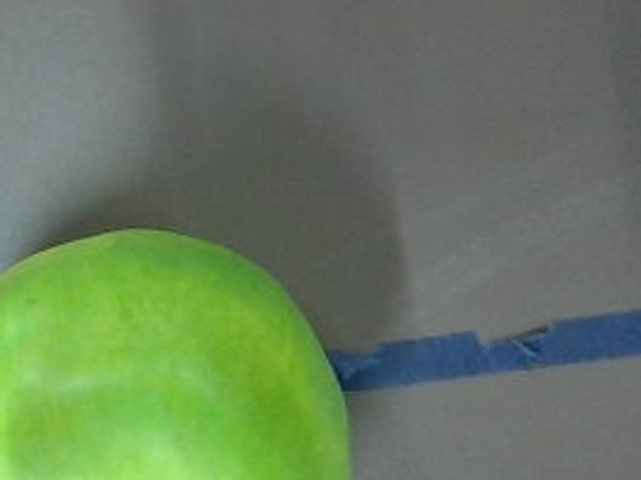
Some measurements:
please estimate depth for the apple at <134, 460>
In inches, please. Roughly 6.6 in.
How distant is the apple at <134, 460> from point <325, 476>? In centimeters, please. Roughly 3.5 cm.
